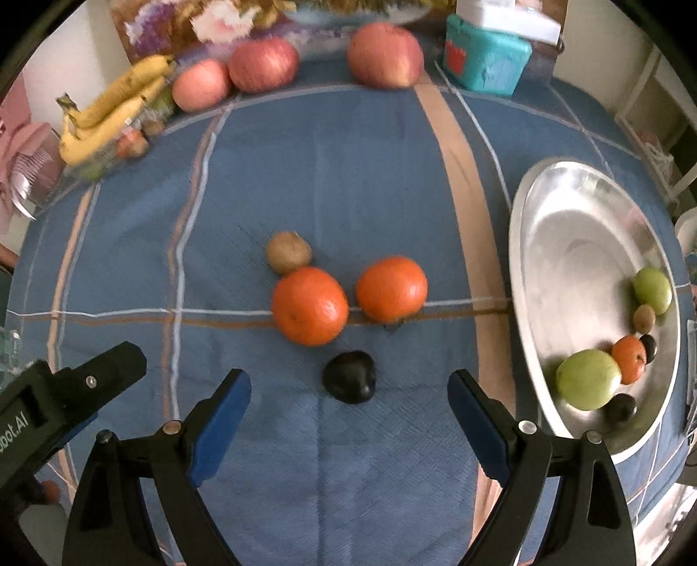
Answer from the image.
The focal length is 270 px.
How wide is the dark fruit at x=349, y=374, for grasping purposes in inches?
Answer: about 1.1in
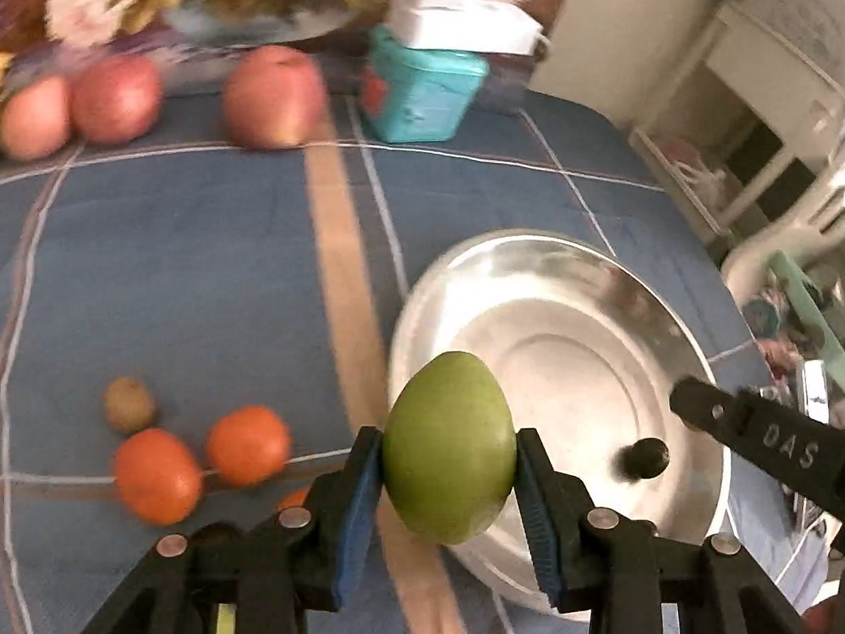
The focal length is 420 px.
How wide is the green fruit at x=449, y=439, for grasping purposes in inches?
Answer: about 1.5in
